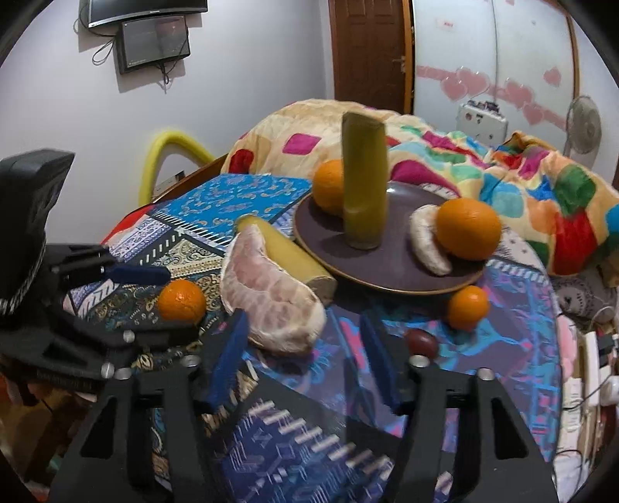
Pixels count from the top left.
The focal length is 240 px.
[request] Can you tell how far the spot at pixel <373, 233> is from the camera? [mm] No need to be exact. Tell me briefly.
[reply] It's 194 millimetres away.
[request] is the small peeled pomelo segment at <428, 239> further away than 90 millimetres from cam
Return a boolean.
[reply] true
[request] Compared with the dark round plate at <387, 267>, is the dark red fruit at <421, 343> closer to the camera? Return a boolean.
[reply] true
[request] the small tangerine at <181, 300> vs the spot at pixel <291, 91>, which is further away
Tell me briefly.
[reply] The spot at pixel <291, 91> is deeper.
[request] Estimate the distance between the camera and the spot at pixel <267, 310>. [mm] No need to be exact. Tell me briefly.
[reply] Maybe 134 millimetres.
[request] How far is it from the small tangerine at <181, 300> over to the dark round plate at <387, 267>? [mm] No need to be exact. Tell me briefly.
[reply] My estimate is 157 millimetres.
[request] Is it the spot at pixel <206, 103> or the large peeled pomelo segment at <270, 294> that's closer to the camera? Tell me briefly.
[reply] Pretty sure it's the large peeled pomelo segment at <270, 294>.
